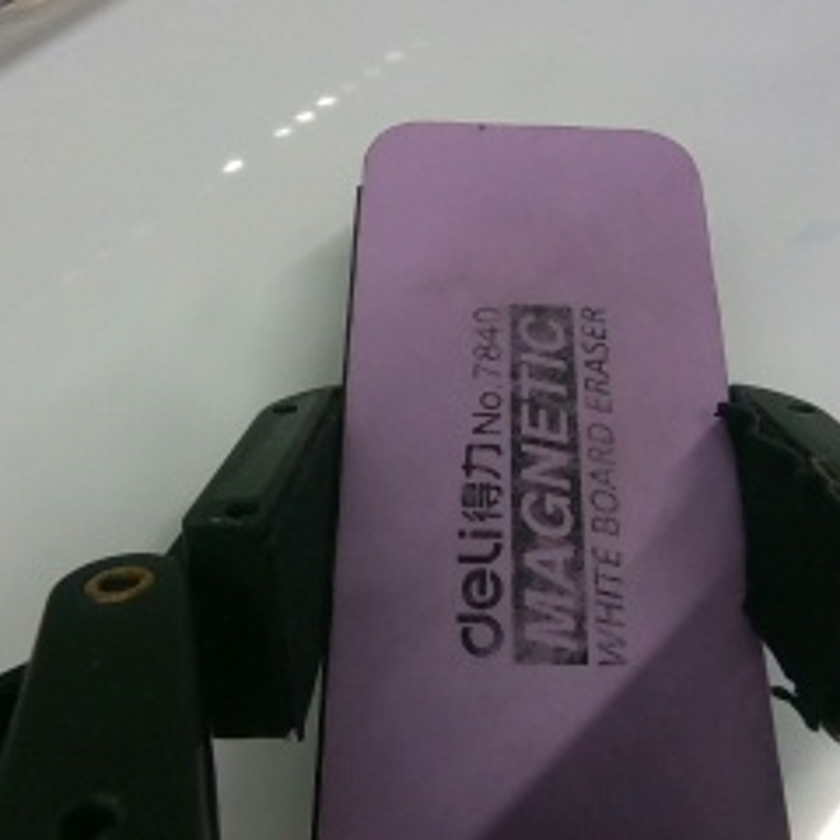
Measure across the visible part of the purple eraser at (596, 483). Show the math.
Actual size ≈ 4.4 cm
Edge pixels: (344, 483), (733, 483)
Apparent size = 733 − 344 = 389 px
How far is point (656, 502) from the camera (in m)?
0.085
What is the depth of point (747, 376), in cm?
13.1
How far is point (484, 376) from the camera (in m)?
0.090
